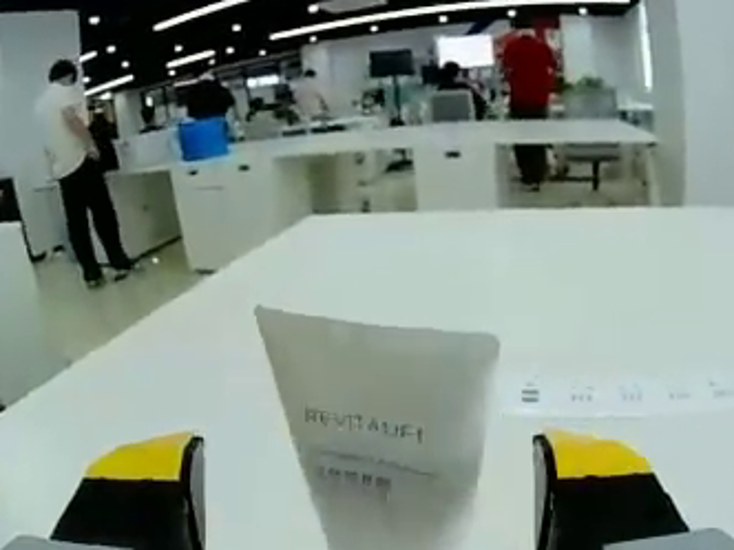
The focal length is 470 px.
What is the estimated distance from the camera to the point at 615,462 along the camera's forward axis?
8.5 cm

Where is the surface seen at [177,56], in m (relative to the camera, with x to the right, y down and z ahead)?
(-2.342, -2.654, 4.961)

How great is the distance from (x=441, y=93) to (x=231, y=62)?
2724mm

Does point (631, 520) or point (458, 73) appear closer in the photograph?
point (631, 520)

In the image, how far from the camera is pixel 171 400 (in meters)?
0.394

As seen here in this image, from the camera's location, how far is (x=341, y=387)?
3.33 inches

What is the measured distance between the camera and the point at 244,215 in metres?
2.667

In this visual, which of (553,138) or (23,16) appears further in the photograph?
(23,16)

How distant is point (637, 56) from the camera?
475.1 centimetres

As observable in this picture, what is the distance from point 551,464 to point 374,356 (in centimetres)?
4.6

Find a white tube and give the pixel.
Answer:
(381, 478)

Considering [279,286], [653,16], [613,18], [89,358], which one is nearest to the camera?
[89,358]

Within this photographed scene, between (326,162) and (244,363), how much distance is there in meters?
2.761

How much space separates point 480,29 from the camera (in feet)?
16.033

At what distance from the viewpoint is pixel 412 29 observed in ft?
15.846

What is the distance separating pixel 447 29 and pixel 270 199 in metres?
3.562

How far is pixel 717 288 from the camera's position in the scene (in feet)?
1.459

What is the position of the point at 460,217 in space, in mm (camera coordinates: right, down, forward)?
(175, -106, 855)
